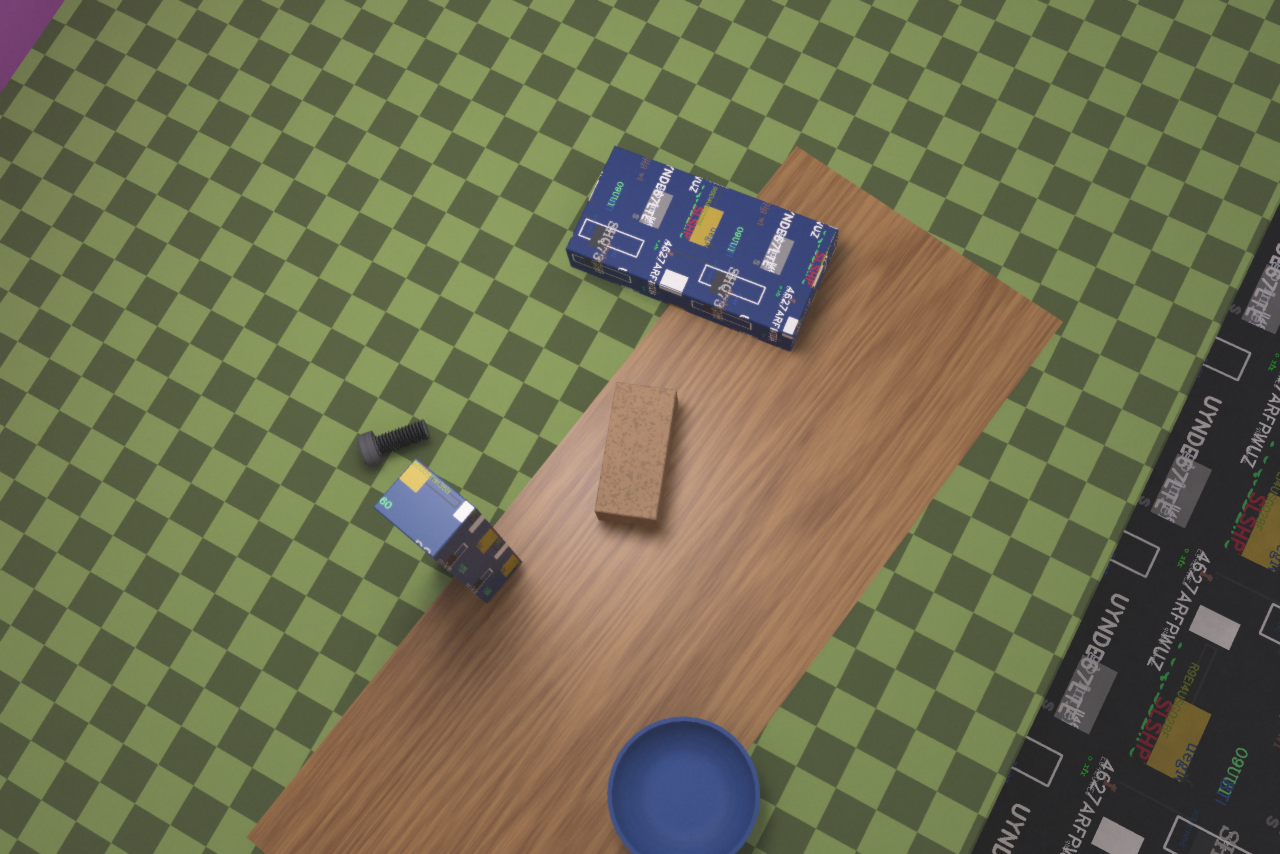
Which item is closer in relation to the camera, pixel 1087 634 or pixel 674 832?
pixel 674 832

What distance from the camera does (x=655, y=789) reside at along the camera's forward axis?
1.01m

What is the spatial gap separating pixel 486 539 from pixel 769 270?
0.967 ft

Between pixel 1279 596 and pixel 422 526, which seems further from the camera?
pixel 1279 596

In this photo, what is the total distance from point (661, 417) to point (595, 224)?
155 millimetres

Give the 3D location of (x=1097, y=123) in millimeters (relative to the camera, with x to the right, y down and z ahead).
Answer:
(348, -231, 1120)

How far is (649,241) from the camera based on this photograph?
3.543ft

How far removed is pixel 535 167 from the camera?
3.749 ft

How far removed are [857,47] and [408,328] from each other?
0.41m

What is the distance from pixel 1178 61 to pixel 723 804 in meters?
0.66

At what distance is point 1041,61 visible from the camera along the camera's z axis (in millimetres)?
1137

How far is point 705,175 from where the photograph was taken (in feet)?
3.71

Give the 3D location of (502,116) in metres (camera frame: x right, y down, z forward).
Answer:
(-0.108, -0.244, 1.156)

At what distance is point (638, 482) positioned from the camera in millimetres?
1038

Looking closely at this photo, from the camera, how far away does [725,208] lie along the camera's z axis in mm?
1082

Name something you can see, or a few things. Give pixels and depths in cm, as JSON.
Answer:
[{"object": "box", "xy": [449, 530], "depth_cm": 87.6}, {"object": "bowl", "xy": [683, 790], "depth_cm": 100.9}]

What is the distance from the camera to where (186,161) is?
116.5cm
